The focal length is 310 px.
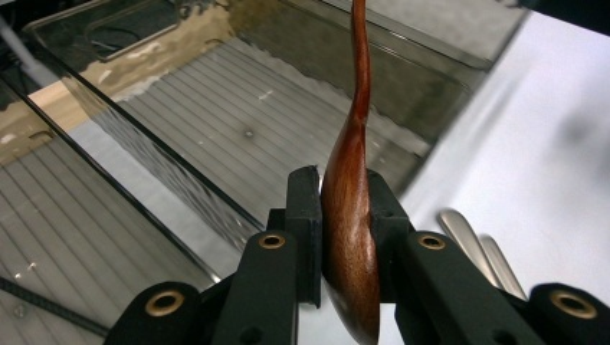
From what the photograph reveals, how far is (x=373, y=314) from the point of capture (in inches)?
2.87

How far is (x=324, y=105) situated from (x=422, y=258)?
0.233 m

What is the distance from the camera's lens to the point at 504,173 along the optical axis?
0.825ft

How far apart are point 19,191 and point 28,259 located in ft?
0.189

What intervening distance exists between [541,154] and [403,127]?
121 mm

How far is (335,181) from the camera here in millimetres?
85

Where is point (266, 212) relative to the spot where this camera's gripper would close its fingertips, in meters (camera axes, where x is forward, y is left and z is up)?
(0.109, 0.037, -0.021)

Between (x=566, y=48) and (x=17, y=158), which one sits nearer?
(x=17, y=158)

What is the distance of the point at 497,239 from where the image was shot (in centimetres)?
21.9

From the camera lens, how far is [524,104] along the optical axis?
0.977 ft

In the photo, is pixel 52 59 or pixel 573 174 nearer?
pixel 52 59

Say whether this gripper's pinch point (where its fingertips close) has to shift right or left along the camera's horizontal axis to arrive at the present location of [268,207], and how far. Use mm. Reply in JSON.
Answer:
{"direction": "left", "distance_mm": 36}

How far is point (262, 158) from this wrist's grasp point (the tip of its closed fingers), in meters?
0.142

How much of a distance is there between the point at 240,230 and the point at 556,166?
0.264 metres

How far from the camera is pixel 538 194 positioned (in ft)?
0.792

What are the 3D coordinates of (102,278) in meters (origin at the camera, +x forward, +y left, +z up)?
(0.191, 0.125, -0.065)

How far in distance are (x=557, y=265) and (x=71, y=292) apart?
1.027 feet

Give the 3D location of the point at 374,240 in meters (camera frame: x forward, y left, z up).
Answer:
(0.077, -0.017, -0.017)

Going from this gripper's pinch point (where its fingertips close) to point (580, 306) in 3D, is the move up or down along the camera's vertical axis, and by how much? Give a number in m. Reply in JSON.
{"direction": "down", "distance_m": 0.016}

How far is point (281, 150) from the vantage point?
0.254 meters

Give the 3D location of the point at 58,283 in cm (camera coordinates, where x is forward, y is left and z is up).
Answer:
(18.8, 15.0, -6.8)

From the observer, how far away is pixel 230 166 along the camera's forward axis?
9.56 inches

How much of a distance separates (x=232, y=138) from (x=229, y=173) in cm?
3.4

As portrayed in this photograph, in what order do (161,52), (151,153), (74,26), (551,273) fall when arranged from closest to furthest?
(151,153)
(551,273)
(74,26)
(161,52)

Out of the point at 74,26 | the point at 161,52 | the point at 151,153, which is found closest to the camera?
the point at 151,153

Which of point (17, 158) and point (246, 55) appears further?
point (246, 55)

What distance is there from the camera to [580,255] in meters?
0.215
